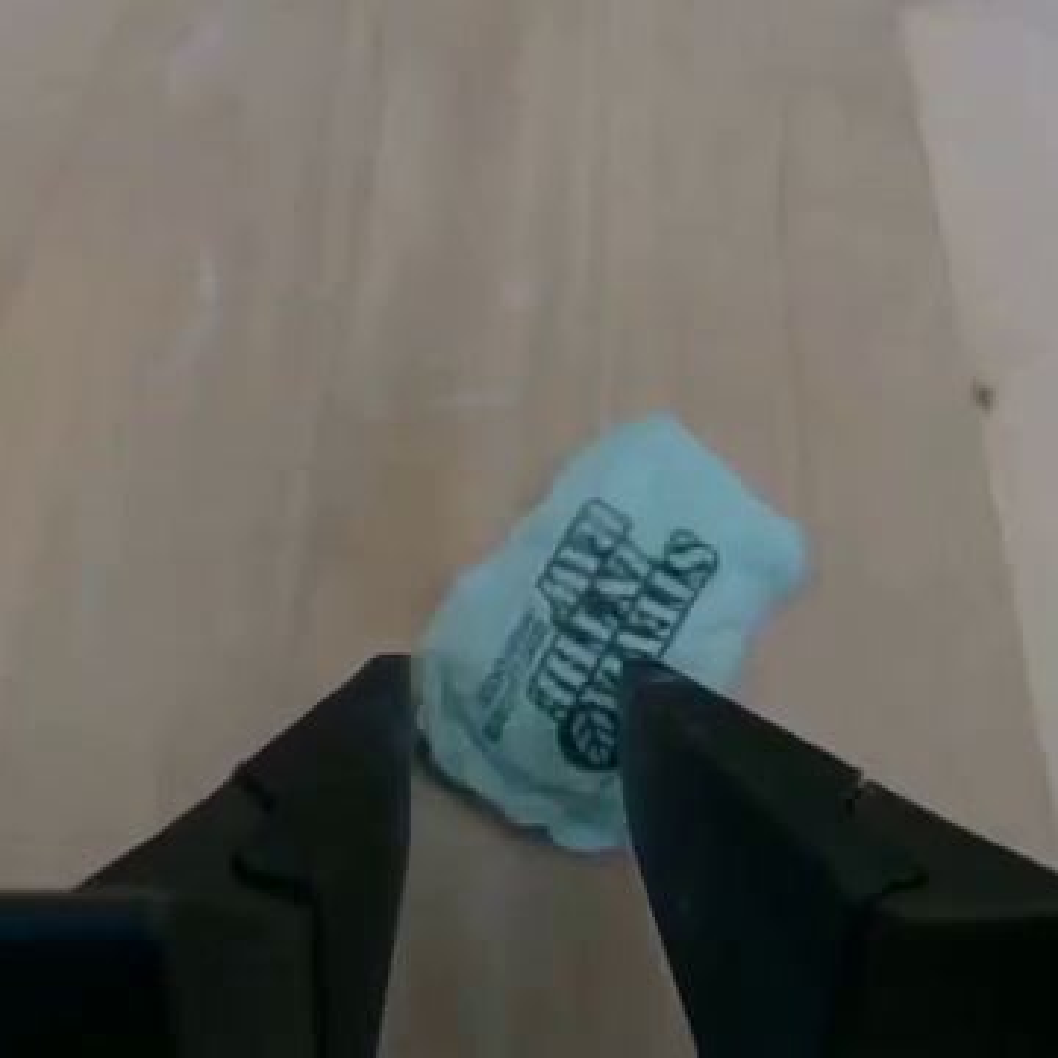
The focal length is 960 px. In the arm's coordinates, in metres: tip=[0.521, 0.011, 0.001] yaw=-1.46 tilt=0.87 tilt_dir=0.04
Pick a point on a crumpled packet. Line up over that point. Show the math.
Crumpled packet: at (483, 771)
Where the gripper would land: (505, 696)
Error right in the image ≈ -0.003 m
Error up in the image ≈ -0.010 m
Image right, in the arm's axes = (cos(yaw), sin(yaw)) = (cos(-1.46), sin(-1.46)) = (0.111, -0.994)
Image up, in the arm's axes = (-sin(yaw), cos(yaw)) = (0.994, 0.111)
Move = error right × image right + error up × image up = -0.003 × (0.111, -0.994) + (-0.010) × (0.994, 0.111) = (-0.010, 0.002) m
Target = tip + move = (0.521, 0.011) + (-0.010, 0.002) = (0.511, 0.013) m
Distance to move = √((-0.010)² + 0.002²) = 0.010 m
Lined up to begin with (within 0.02 m)? 0.010 < 0.02, so yes
